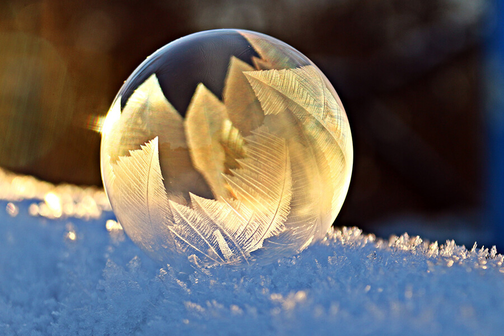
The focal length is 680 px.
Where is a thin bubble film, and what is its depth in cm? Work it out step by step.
Pixel: (225, 150)
Edge pixels: (103, 171), (348, 132)
Span in pixels = √((348 - 103)² + (171 - 132)²) = 248 px
True span ≈ 4.9 cm
Distance = focal length · true span / span in pixels = 680 · 4.9 / 248 = 13.4 cm
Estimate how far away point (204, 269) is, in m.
0.140
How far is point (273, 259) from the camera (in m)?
0.142
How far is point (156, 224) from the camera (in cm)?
13.7
